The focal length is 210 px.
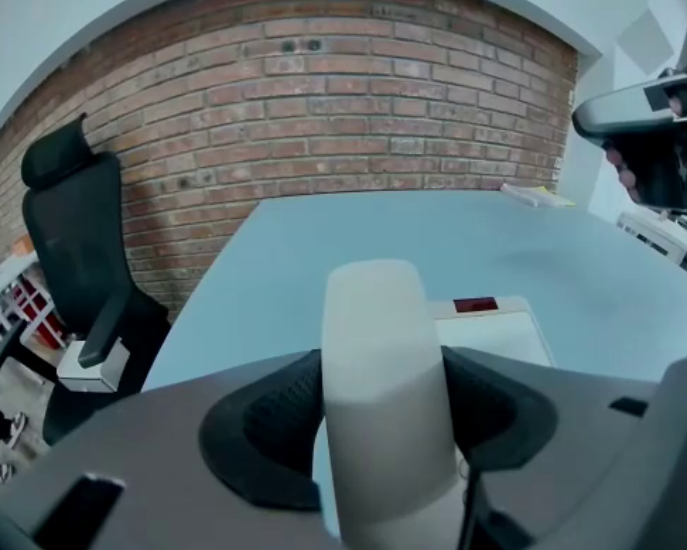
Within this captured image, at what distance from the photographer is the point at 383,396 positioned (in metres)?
0.077

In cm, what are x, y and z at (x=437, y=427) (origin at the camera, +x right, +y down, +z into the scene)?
(3.4, 6.2, 7.1)

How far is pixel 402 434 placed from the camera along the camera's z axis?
0.237ft

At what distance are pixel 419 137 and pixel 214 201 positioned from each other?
0.687 m

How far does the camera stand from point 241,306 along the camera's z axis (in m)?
0.274

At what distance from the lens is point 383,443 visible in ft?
0.238

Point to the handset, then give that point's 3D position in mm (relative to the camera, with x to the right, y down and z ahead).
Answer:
[380, 423], at (13, 58, 75)

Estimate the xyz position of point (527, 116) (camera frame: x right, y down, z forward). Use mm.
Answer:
(668, -573, 475)

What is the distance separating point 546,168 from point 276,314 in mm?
1108

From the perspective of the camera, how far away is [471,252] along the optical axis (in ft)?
1.082

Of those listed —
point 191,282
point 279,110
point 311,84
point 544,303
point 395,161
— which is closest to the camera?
point 544,303

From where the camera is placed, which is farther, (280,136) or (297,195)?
(297,195)

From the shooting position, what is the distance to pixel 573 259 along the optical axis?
0.275 metres

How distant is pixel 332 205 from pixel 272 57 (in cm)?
45.6

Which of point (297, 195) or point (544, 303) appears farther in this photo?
point (297, 195)

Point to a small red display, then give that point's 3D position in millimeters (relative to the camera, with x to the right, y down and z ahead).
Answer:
[474, 303], at (106, 26, 156)

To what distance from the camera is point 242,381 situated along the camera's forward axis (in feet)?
0.197

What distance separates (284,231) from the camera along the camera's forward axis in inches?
17.45

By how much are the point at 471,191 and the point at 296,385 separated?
0.797 m
